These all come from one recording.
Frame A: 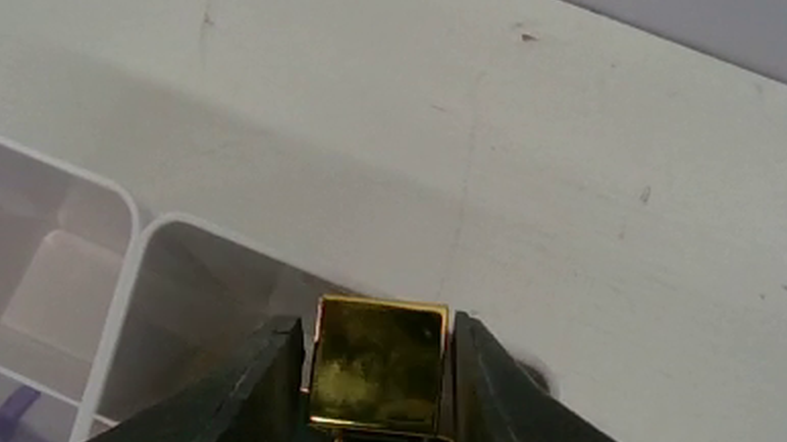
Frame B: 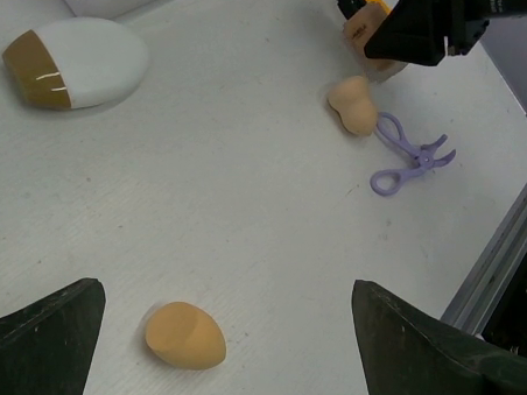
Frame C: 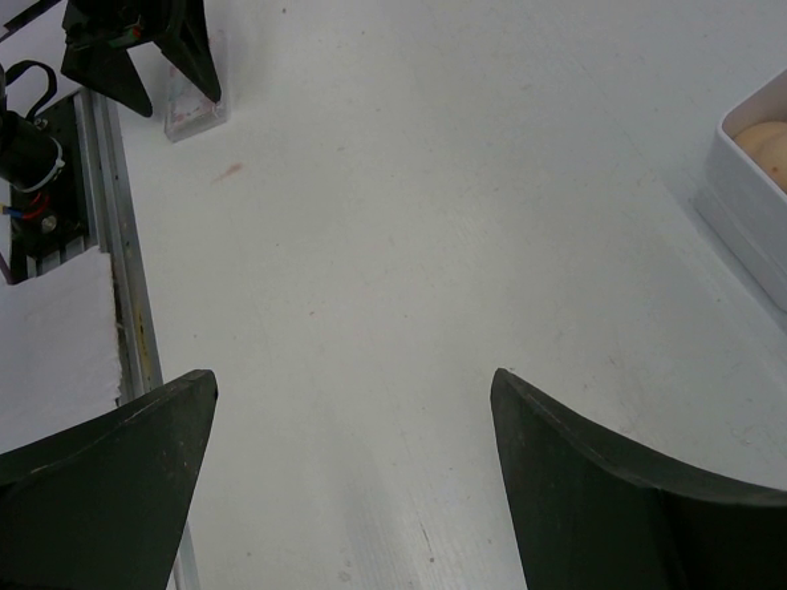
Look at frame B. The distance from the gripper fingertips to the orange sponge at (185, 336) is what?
14.3 cm
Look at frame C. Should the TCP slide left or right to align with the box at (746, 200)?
right
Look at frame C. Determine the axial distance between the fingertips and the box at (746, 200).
13.3 cm
